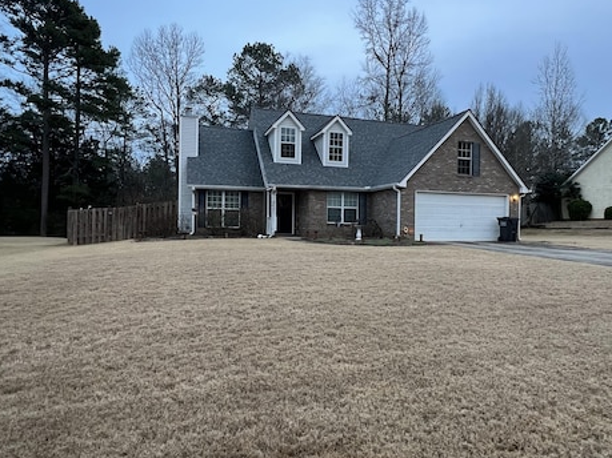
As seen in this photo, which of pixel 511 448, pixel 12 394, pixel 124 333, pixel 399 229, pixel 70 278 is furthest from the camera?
pixel 399 229

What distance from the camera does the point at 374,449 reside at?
104 inches

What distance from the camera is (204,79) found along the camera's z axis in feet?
111

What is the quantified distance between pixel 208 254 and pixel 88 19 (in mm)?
26488

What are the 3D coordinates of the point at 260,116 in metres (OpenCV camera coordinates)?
(-2.29, -5.80, 23.35)

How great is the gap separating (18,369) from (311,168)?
1754cm

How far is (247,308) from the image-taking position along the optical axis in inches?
223

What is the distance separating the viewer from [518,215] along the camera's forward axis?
20.2 m

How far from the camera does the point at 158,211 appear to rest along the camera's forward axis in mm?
19634

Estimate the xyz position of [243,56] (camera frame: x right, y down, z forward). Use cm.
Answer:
(-456, -1277, 3364)

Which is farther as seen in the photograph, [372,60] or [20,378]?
[372,60]

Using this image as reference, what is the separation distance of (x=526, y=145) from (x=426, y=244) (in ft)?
70.5

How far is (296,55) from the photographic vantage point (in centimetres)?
3491

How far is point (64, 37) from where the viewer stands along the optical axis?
29040mm

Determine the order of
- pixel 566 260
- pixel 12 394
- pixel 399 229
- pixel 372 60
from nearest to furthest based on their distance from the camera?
pixel 12 394 → pixel 566 260 → pixel 399 229 → pixel 372 60

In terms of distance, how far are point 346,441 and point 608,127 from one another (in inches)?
2332

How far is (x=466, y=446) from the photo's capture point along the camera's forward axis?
2.64 meters

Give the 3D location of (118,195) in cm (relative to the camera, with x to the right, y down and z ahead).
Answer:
(-1318, -242, 3273)

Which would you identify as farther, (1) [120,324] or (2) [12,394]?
(1) [120,324]

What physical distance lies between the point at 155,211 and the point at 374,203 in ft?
31.5

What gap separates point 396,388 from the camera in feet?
11.2

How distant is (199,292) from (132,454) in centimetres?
395

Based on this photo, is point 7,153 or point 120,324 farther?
point 7,153
